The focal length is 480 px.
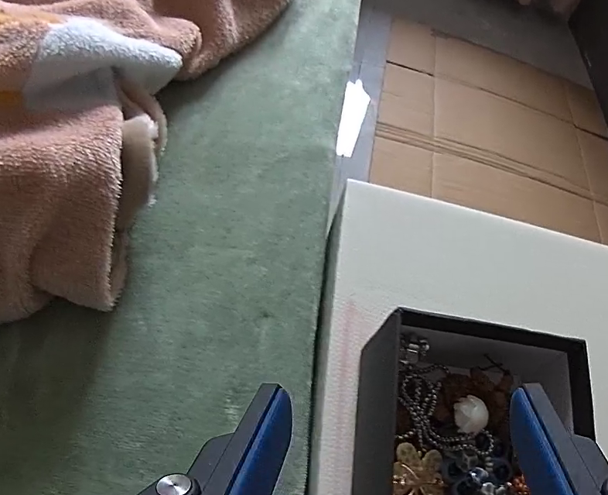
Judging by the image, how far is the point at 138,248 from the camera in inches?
9.94

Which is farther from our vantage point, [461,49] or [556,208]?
[461,49]

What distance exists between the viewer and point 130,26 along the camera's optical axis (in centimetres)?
26.1

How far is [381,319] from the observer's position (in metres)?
0.254

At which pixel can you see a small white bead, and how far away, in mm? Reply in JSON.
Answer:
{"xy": [471, 413], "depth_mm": 190}

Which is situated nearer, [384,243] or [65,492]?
[65,492]

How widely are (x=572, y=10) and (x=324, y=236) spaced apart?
1677mm

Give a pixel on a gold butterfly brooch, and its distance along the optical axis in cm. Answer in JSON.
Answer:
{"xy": [416, 478], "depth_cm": 19.1}

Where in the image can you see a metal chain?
[425, 413]

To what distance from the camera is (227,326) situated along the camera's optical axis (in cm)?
23.9

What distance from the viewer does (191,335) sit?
0.765ft

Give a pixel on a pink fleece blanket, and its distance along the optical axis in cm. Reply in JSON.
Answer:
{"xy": [6, 102], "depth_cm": 19.4}

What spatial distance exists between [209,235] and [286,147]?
83 millimetres

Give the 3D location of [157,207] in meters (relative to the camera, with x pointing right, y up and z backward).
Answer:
(-0.085, 0.023, -0.267)

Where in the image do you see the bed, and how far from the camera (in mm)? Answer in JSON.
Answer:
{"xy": [83, 350], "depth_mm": 220}

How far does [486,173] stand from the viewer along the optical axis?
938mm

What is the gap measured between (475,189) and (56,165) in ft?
2.812

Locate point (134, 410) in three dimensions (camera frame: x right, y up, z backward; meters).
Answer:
(-0.084, -0.075, -0.209)

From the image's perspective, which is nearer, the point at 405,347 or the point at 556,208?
the point at 405,347

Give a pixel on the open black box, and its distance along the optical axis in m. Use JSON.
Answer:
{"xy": [374, 427], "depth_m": 0.188}

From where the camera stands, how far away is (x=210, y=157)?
29.1 cm

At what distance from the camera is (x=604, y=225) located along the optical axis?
0.921m

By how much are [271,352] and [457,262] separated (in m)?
0.127
